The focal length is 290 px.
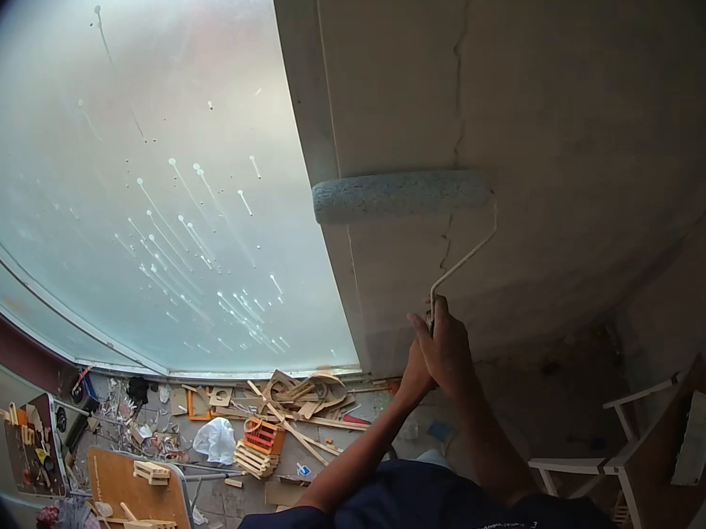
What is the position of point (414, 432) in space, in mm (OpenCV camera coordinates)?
(299, 863, 1275)

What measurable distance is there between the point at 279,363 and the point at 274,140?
1237 millimetres

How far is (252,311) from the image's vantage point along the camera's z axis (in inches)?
32.91

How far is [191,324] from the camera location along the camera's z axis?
0.912m

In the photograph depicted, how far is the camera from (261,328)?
94.8 centimetres

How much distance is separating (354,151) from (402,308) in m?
0.432

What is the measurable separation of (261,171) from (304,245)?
20.3 centimetres

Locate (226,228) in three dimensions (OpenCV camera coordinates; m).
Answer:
(-0.249, -0.070, 0.527)

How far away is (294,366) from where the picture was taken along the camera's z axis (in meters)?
1.441

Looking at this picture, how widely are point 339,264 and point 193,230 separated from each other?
30.8cm

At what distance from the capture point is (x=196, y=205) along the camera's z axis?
47.0 cm

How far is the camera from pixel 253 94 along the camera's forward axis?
314 millimetres

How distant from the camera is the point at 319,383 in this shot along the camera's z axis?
4.632 ft

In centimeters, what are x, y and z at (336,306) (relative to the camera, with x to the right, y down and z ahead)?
(-4.8, 12.4, 84.4)

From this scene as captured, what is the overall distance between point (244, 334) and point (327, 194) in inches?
32.84

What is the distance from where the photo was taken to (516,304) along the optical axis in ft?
2.788

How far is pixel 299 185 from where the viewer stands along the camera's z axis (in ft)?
1.514
